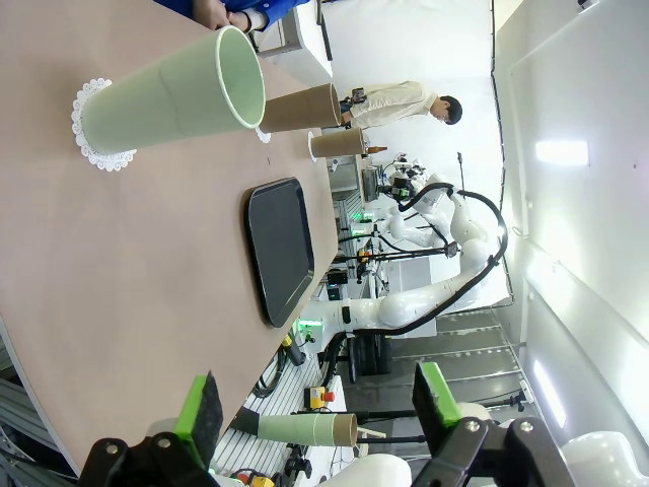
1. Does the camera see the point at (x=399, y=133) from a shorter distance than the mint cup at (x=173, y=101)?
No.
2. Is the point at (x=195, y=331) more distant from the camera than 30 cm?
Yes.
